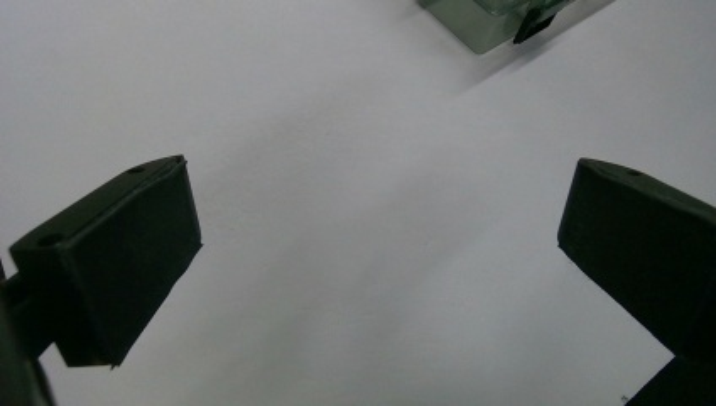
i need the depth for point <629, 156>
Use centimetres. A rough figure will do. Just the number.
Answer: 19
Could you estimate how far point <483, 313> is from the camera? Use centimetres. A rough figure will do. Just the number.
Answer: 16
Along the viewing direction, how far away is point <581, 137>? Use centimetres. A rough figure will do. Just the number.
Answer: 20
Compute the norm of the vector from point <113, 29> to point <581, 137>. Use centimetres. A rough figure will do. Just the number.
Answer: 28
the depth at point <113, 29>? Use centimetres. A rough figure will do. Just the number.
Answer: 23
